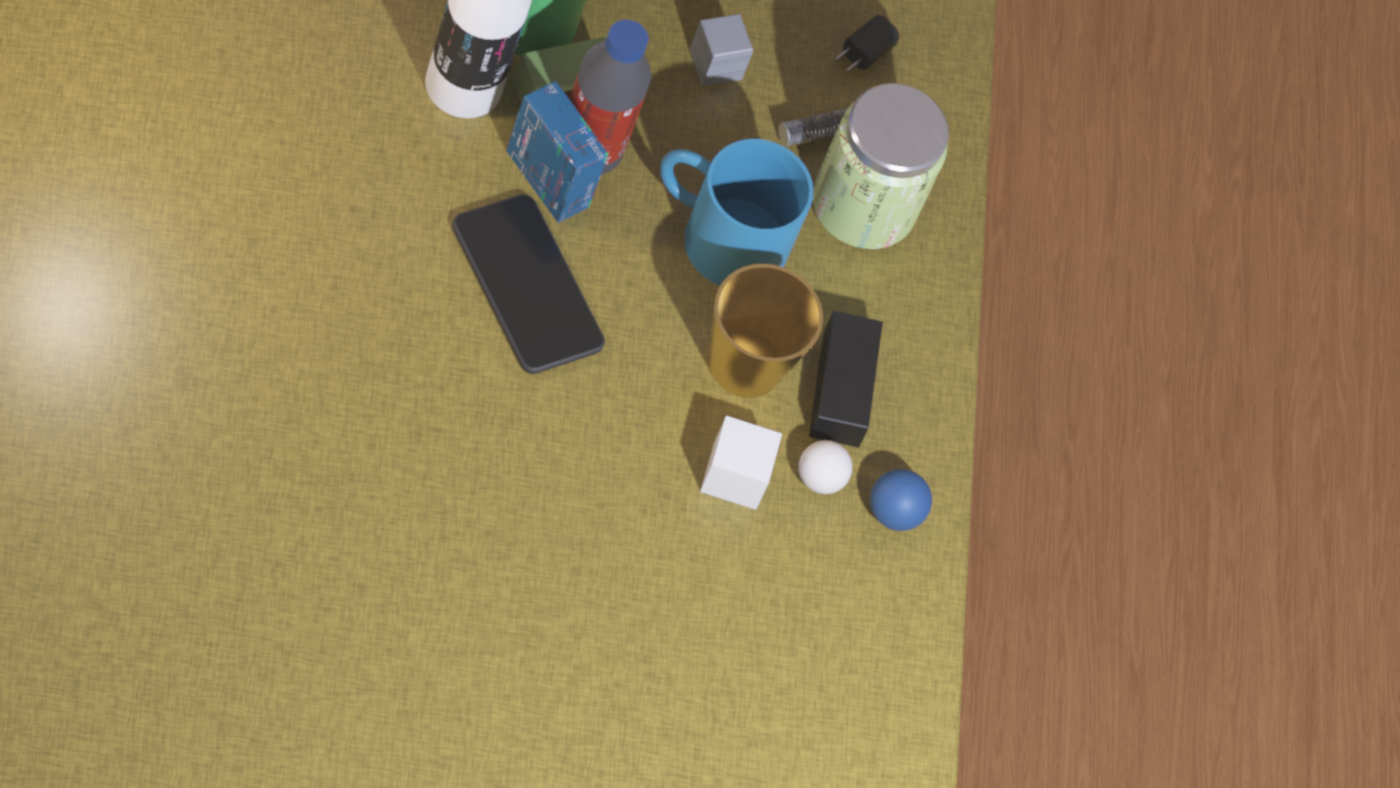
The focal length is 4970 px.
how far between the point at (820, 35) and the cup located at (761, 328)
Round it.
28 centimeters

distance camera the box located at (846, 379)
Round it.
373 centimeters

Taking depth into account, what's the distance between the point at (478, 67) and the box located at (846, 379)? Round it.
36 centimeters

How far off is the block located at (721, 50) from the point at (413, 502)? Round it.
45 centimeters

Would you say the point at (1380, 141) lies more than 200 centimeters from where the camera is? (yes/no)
yes

